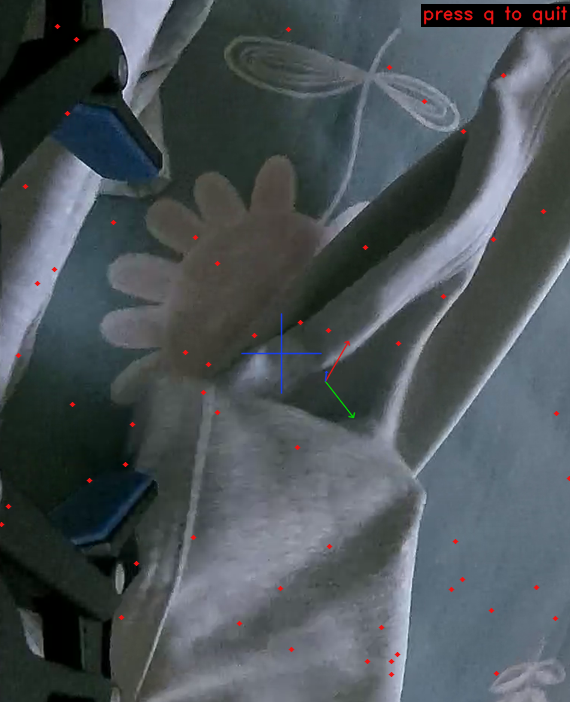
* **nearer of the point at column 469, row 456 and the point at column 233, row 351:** the point at column 233, row 351
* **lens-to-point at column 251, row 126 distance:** 22.2 cm
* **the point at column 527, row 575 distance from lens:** 27.5 cm
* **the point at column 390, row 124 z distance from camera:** 25.2 cm
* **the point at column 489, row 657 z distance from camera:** 26.1 cm
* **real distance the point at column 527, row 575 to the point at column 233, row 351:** 21.1 cm
